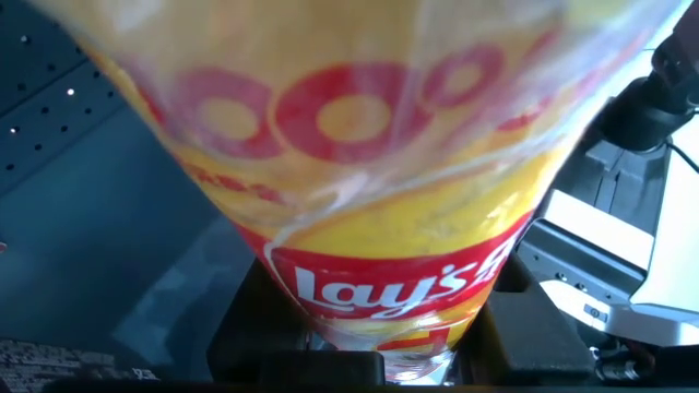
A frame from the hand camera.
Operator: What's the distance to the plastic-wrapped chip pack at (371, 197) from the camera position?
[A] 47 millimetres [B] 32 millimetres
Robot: A
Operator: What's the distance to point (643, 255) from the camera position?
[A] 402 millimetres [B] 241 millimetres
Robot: A
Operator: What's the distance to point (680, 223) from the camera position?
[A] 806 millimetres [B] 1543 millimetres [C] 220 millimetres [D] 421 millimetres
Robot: D
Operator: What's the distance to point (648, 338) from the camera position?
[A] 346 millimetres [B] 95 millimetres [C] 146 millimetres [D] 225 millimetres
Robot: A
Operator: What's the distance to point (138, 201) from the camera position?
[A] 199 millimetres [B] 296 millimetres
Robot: B
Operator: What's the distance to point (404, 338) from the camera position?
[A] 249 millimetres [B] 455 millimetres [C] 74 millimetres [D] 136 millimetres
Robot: C
